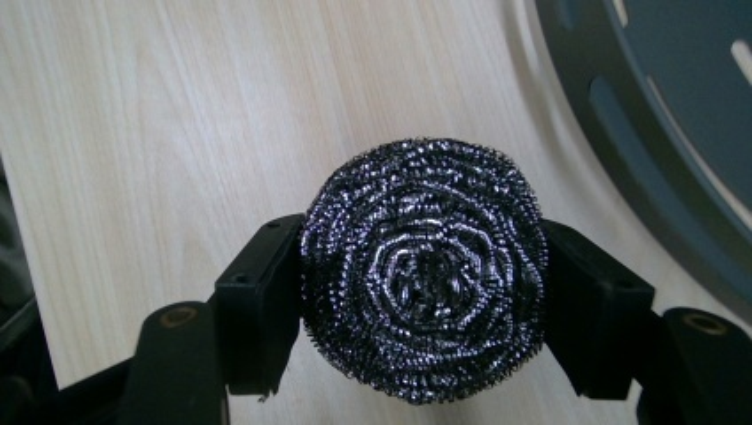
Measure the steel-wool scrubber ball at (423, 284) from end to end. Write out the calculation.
Real size ≈ 4.7 cm
Endpoints: (423, 140), (423, 402)
Size in pixels = 402 - 140 = 262 px
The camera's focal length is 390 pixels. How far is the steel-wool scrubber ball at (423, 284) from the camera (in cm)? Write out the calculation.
Depth = focal length · real size / size in pixels = 390 · 4.7 / 262 = 7.0 cm
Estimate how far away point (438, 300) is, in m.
0.066
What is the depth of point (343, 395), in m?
0.156
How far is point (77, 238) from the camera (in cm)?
16.2
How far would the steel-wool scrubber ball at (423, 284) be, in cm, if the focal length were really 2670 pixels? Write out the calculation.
Depth = focal length · real size / size in pixels = 2670 · 4.7 / 262 = 47.9 cm
